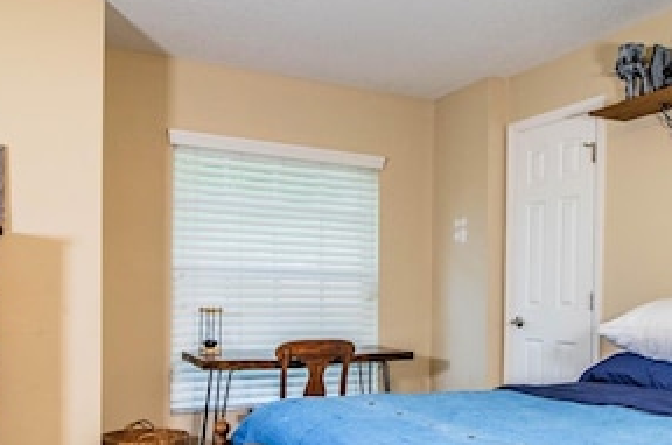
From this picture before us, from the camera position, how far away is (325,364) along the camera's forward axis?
3846 millimetres

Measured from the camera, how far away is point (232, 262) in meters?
4.42

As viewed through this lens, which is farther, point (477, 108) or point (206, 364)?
point (477, 108)

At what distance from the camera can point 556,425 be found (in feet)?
6.46

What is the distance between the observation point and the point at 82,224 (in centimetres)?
338

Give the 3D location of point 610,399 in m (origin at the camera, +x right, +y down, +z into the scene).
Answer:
(0.97, 0.63, 2.43)

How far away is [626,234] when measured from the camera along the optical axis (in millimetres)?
3609

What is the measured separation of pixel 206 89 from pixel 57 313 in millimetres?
1728

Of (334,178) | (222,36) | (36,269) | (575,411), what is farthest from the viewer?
(334,178)

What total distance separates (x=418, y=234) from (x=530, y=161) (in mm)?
1040

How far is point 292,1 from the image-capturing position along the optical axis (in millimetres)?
3526

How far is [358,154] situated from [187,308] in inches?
59.9

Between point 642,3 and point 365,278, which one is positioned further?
point 365,278

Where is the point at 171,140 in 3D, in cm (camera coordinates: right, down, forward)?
(-96, -46, 430)

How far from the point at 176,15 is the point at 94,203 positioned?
105 centimetres

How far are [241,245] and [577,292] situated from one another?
79.3 inches

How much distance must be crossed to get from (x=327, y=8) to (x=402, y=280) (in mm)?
2046

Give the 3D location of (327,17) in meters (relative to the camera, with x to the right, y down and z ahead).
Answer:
(-0.04, -1.00, 3.71)

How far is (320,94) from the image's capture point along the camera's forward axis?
4786mm

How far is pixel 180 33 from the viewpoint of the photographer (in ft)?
13.1

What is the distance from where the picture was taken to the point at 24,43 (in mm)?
3368

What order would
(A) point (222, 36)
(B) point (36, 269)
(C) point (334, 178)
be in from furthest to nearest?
1. (C) point (334, 178)
2. (A) point (222, 36)
3. (B) point (36, 269)

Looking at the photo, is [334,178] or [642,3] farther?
[334,178]
